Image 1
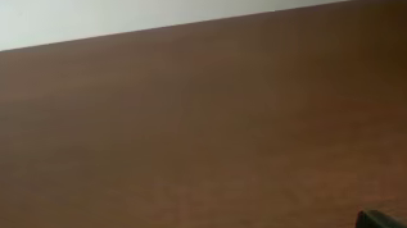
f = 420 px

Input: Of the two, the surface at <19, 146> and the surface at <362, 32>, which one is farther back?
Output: the surface at <362, 32>
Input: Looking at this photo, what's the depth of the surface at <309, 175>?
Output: 361 millimetres
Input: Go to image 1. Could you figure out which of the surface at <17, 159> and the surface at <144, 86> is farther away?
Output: the surface at <144, 86>
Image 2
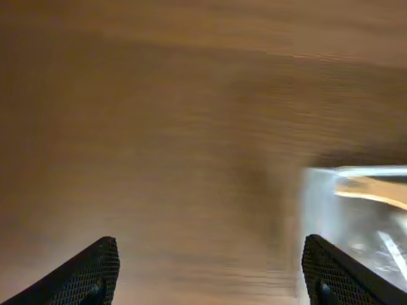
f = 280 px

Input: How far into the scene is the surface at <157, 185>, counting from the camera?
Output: 313 millimetres
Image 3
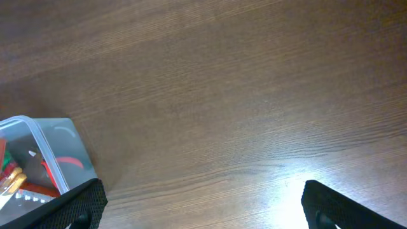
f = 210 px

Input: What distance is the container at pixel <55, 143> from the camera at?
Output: 295 millimetres
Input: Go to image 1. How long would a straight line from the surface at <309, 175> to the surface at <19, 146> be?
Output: 267 millimetres
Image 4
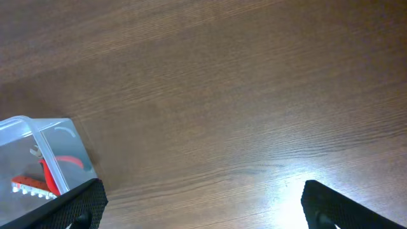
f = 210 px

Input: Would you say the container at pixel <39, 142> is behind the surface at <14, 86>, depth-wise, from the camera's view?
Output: no
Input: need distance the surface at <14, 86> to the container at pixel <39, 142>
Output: 177 millimetres
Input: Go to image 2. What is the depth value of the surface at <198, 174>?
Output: 309 millimetres
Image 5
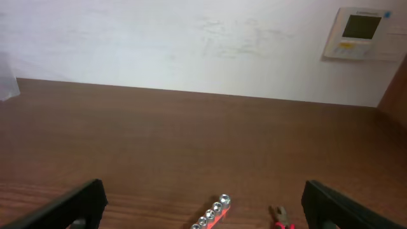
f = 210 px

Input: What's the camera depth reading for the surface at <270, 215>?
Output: 280 millimetres
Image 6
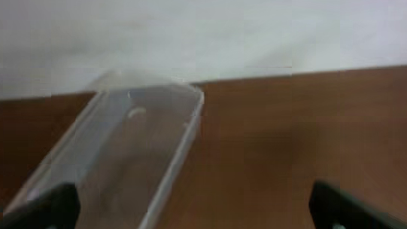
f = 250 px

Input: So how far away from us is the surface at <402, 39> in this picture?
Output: 544 millimetres
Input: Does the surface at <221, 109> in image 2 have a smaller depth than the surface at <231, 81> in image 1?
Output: yes
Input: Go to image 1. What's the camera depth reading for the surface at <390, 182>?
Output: 355 millimetres
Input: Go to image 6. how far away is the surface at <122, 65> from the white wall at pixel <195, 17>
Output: 194 millimetres
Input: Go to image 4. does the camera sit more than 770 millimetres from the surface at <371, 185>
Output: no
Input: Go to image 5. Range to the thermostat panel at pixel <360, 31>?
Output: 514 millimetres
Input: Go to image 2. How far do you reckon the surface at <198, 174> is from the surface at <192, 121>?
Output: 59 millimetres
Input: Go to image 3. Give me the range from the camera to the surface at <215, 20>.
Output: 349 millimetres
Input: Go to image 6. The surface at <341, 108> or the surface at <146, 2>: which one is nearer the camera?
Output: the surface at <146, 2>
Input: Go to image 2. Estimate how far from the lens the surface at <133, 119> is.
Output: 310 millimetres
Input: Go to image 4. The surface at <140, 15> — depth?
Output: 352 millimetres
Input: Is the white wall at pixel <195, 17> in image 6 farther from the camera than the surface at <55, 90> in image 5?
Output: no
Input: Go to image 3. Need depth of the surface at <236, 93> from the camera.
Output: 357 millimetres
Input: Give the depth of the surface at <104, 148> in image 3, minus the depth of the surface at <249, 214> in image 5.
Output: 91 millimetres
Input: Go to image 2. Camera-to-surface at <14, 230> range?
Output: 328 millimetres
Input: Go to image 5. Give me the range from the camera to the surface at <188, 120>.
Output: 479 millimetres
